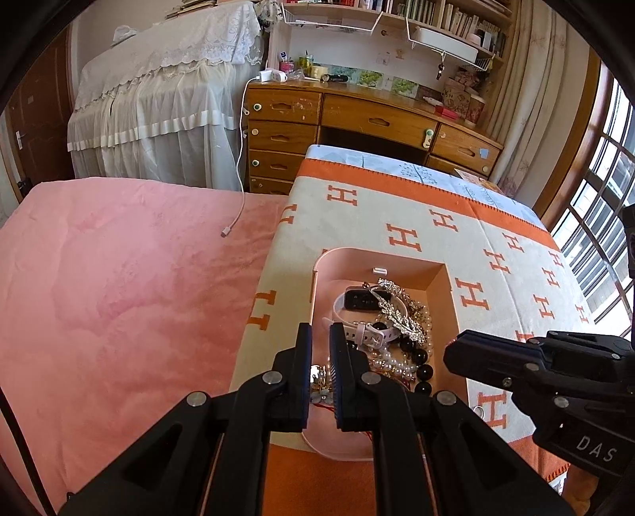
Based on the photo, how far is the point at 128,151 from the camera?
95.3 centimetres

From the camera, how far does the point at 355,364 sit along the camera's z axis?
0.090m

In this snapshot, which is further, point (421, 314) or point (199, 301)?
point (199, 301)

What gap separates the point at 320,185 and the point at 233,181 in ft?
3.186

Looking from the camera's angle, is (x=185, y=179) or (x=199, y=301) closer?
(x=199, y=301)

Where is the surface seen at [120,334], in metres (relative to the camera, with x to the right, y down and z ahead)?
(-0.333, 0.110, 0.304)

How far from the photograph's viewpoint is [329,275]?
0.238 metres

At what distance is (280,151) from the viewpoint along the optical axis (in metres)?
1.050

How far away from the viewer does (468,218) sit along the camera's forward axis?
0.381 m

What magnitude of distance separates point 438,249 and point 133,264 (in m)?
0.551

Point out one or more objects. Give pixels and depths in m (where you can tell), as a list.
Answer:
- white charging cable (226,232)
- pink bedspread (119,278): 0.372 m
- orange-and-cream blanket (417,222): 0.347 m
- window (603,238)
- silver leaf hairpiece (396,310)
- open pink box (380,257): 0.229 m

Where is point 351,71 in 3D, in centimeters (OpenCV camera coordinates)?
(20.6, -117.5, 108.3)

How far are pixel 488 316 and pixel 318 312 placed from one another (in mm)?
214

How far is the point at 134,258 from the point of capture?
40.5 cm

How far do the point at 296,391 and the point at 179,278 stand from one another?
396 mm

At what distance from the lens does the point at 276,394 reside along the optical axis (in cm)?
7.3

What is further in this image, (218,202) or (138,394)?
(218,202)

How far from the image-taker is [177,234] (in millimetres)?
457
